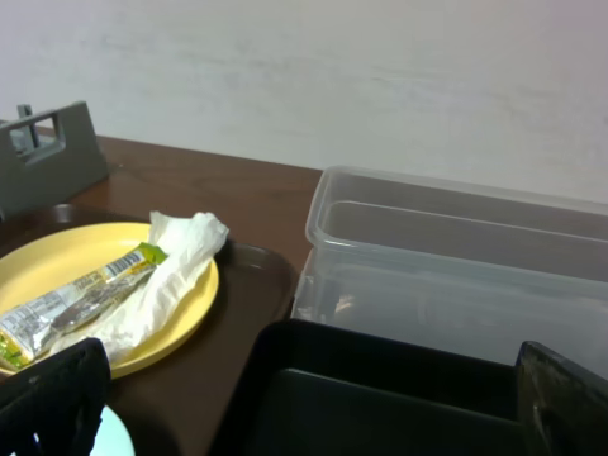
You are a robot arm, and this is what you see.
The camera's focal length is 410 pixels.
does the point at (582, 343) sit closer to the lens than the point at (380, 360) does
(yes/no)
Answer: no
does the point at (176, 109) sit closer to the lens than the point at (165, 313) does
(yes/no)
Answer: no
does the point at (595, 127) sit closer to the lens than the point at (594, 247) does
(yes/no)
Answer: no
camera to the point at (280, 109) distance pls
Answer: about 0.592 meters
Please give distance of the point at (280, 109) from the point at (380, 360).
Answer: about 0.414 meters
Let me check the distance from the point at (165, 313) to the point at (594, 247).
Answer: about 0.375 meters
